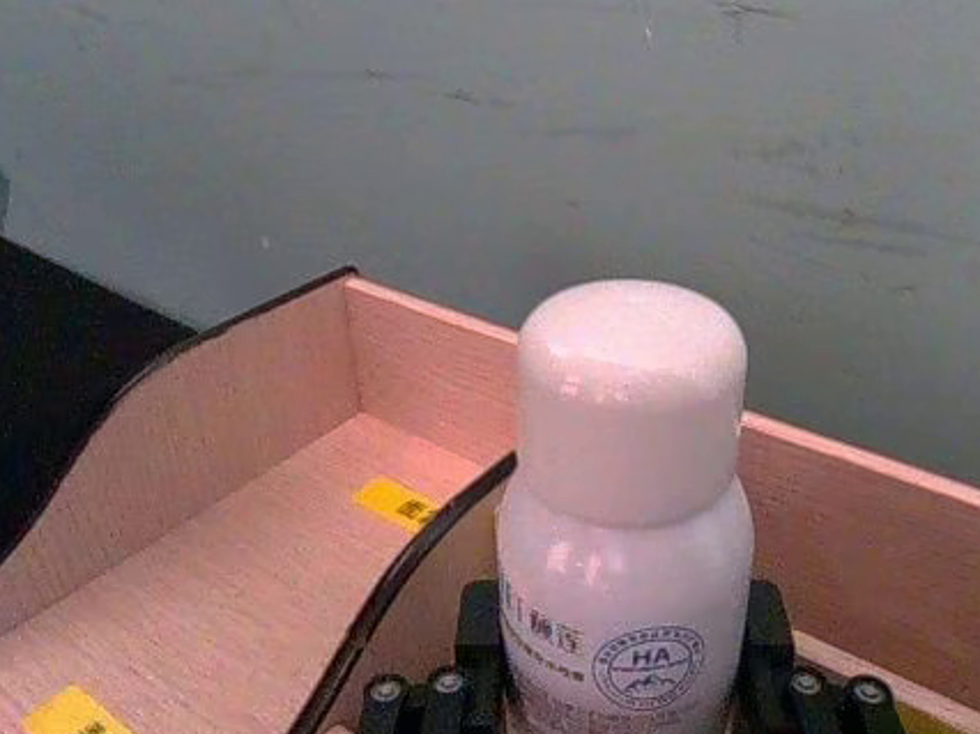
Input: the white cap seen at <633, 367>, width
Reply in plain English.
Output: Just about 1.2 in.
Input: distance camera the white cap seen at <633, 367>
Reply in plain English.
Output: Depth: 4.5 in.
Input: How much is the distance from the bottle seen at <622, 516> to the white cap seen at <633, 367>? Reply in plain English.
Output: Around 0.9 in.
